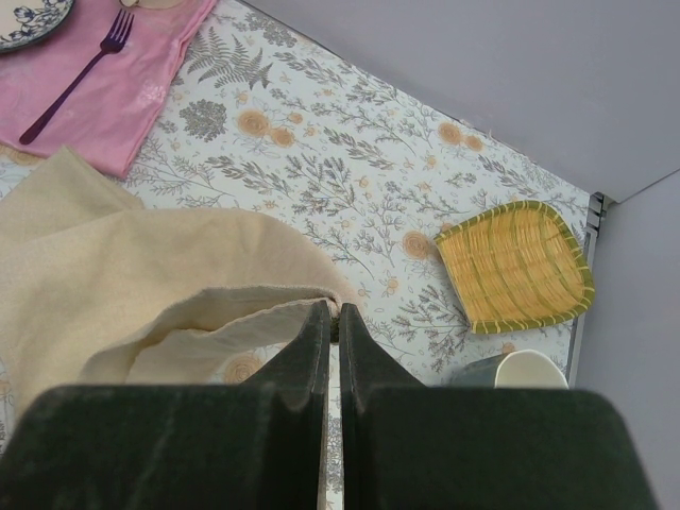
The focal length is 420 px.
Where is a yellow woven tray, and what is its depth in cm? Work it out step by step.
Location: (517, 270)
Edges: (493, 208), (541, 326)
Span in pixels = sqrt((541 - 493)^2 + (326 - 208)^2) = 127 px
True span: about 16.1 cm
Depth = focal length * true span / span in pixels = 420 * 16.1 / 127 = 53.2 cm
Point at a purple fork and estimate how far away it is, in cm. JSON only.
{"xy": [114, 41], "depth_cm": 51.2}
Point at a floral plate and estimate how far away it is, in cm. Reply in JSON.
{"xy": [27, 20], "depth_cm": 48.6}
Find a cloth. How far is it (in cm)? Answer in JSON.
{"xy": [121, 292], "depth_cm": 40.7}
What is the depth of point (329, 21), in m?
0.597
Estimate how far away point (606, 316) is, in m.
0.576
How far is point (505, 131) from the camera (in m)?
0.641
